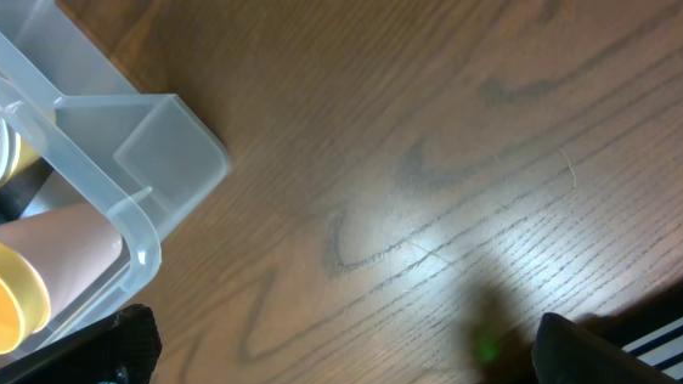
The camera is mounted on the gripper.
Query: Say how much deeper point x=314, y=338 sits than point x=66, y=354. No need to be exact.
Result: 27 centimetres
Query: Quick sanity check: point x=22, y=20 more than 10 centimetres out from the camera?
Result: yes
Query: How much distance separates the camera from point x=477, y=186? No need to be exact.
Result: 27 centimetres
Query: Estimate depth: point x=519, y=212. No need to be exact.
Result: 27 centimetres
